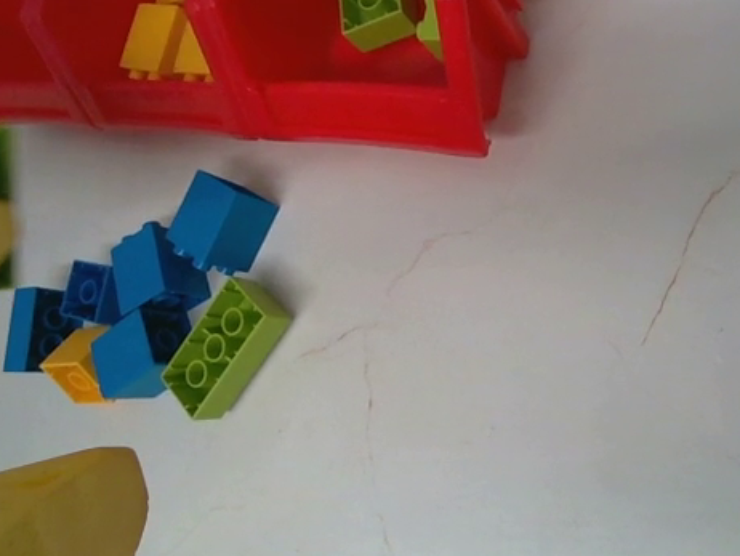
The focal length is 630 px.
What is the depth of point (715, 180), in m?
0.238
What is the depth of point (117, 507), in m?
0.088
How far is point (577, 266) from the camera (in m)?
0.254
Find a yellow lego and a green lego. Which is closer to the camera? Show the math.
Yellow lego: pixel (71, 367), depth ≈ 33.3 cm
Green lego: pixel (245, 321), depth ≈ 29.5 cm
Comparison: 29.5 < 33.3
Answer: green lego
